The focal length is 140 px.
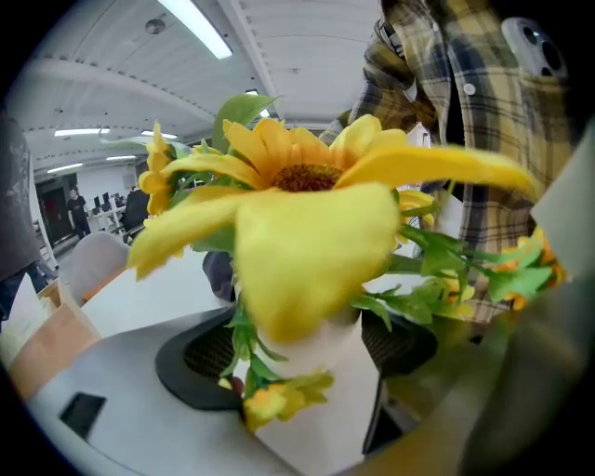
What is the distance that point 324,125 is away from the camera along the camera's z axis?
12.045 ft

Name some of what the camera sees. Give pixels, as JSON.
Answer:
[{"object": "flower pot", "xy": [333, 426]}]
